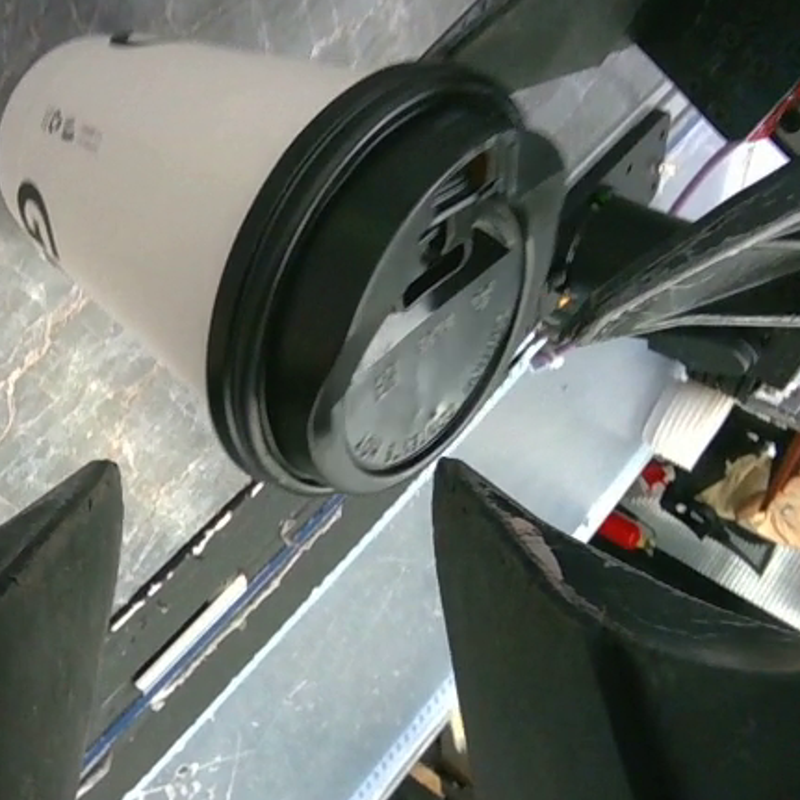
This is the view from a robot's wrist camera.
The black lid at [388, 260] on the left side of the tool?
no

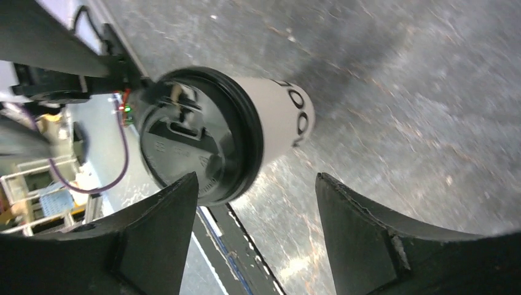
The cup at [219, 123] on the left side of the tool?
yes

